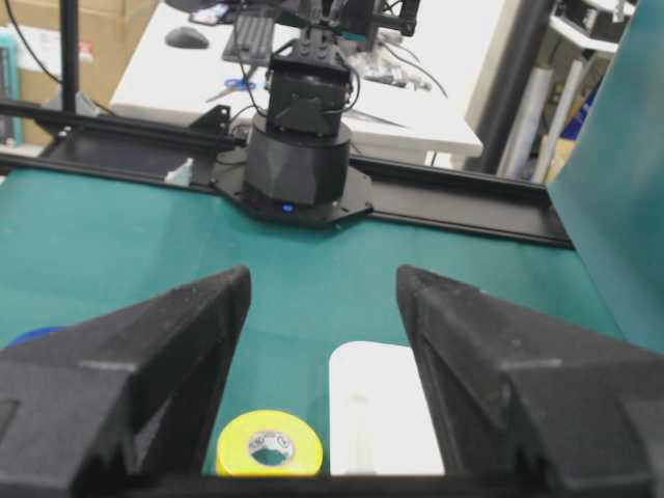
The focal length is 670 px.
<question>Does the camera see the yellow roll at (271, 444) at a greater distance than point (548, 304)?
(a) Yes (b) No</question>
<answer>(b) No</answer>
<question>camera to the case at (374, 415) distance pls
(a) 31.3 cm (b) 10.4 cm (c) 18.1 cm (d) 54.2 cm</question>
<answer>(d) 54.2 cm</answer>
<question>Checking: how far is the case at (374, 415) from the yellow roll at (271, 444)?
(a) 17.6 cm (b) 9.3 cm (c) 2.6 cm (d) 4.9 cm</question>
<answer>(b) 9.3 cm</answer>
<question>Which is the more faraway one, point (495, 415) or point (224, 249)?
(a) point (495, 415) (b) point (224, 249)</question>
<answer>(b) point (224, 249)</answer>
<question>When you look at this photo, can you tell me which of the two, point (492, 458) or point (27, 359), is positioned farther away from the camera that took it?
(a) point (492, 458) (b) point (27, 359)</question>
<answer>(a) point (492, 458)</answer>
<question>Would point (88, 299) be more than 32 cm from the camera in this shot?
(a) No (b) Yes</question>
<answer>(b) Yes</answer>
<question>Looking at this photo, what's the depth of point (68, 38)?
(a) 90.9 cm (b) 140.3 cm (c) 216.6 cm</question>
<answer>(a) 90.9 cm</answer>
